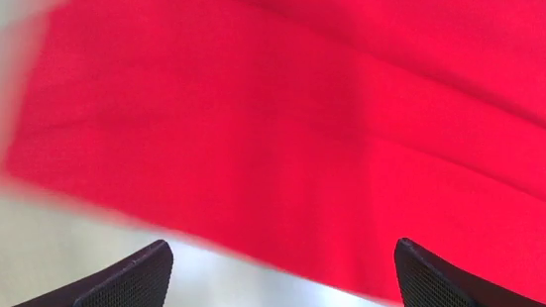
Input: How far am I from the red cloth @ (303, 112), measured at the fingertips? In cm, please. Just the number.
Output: 9.8
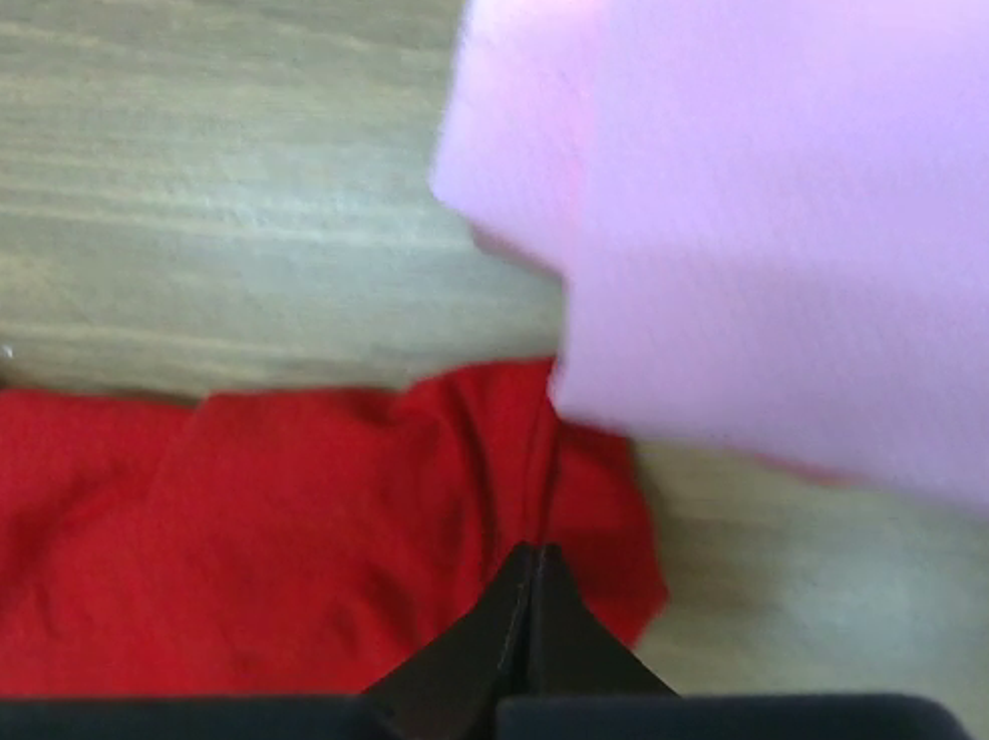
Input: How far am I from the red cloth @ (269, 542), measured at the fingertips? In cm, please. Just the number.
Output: 5.6
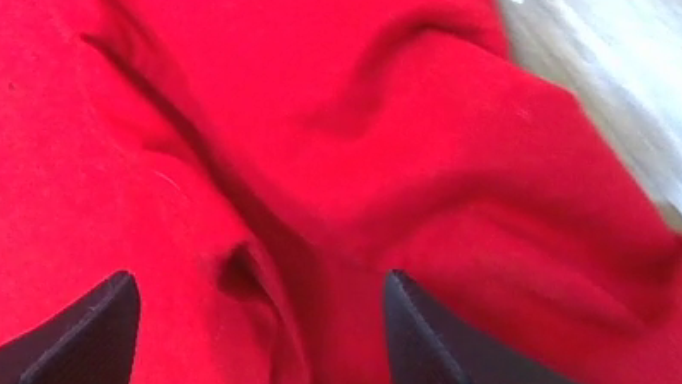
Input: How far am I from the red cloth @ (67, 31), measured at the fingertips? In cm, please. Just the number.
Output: 9.3
